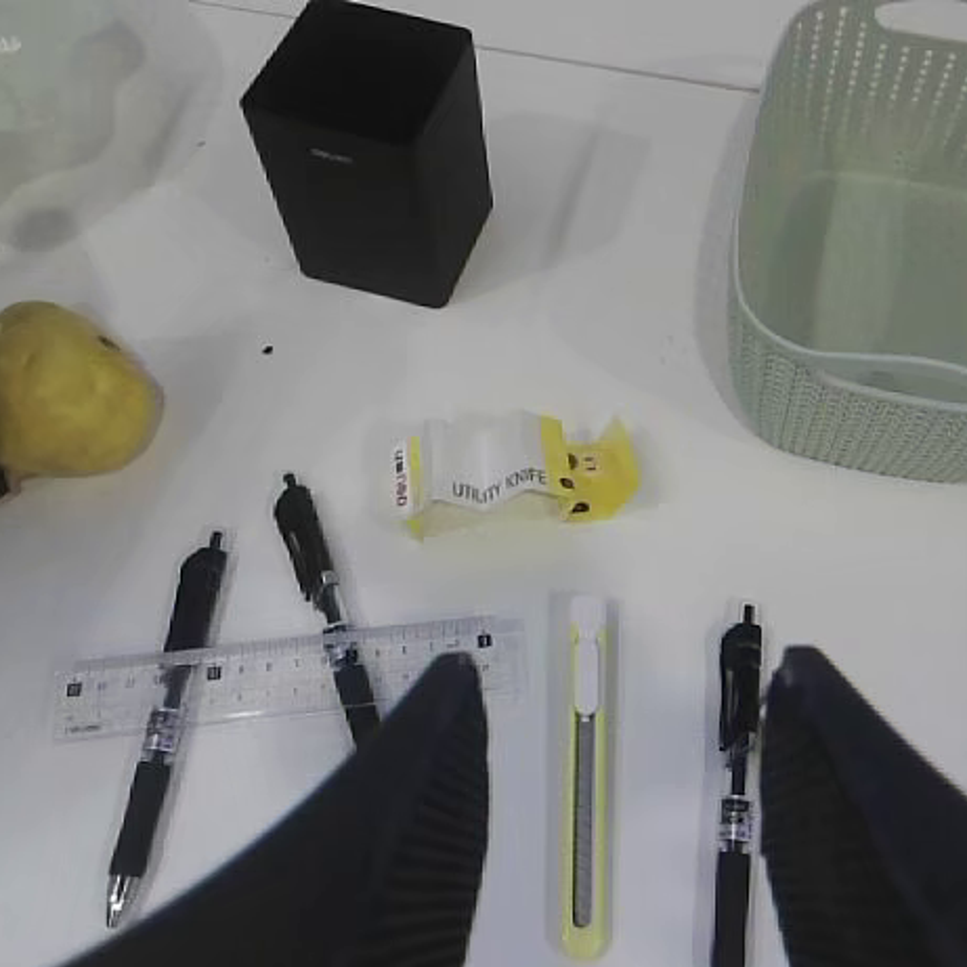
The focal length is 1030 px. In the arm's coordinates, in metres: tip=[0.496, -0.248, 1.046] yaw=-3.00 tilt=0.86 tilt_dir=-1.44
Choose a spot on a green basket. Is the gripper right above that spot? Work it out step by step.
Green basket: pixel (940, 235)
Where the gripper would land: (595, 853)
Error right in the image ≈ 0.174 m
Error up in the image ≈ 0.290 m
Image right, in the arm's axes = (cos(yaw), sin(yaw)) = (cos(-3.00), sin(-3.00)) = (-0.990, -0.141)
Image up, in the arm's axes = (-sin(yaw), cos(yaw)) = (0.141, -0.990)
Move = error right * image right + error up * image up = 0.174 * (-0.990, -0.141) + 0.290 * (0.141, -0.990) = (-0.131, -0.312) m
New position = tip + move = (0.496, -0.248) + (-0.131, -0.312) = (0.365, -0.560) m
Distance to move = sqrt((-0.131)^2 + (-0.312)^2) = 0.338 m
Lined up (within 0.02 m)? 0.338 >= 0.02, so no
